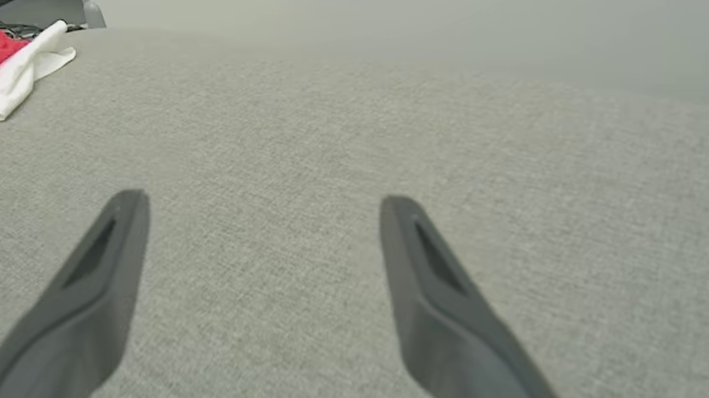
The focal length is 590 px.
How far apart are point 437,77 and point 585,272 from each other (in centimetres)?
19.4

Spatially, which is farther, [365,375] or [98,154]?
[98,154]

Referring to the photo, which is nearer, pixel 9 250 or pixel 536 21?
pixel 9 250

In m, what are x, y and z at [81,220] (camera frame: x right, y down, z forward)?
(-0.126, 0.010, 0.256)

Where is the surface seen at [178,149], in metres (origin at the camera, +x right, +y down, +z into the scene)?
(-0.094, -0.027, 0.302)

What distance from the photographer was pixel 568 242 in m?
0.225

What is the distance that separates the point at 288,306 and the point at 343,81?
199mm

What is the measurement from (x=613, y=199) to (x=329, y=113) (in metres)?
0.147

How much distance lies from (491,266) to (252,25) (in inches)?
26.67

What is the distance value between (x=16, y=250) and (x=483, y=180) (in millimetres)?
207

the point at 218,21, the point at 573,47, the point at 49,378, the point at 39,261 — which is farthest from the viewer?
the point at 218,21

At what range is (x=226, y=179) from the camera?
27.4cm

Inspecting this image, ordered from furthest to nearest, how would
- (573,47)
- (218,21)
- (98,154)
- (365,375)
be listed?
(218,21)
(573,47)
(98,154)
(365,375)

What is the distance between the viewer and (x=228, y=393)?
179 mm

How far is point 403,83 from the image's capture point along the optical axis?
0.363 metres

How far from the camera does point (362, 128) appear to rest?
0.306 meters

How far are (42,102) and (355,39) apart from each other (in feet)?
1.425

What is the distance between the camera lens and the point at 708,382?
17.5 cm

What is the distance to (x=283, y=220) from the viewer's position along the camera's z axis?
24.4cm

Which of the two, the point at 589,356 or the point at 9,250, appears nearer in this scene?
the point at 589,356

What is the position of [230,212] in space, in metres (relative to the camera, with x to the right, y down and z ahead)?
(-0.055, 0.005, 0.251)

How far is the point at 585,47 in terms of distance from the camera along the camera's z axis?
59.5 centimetres

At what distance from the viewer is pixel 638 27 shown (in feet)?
1.837
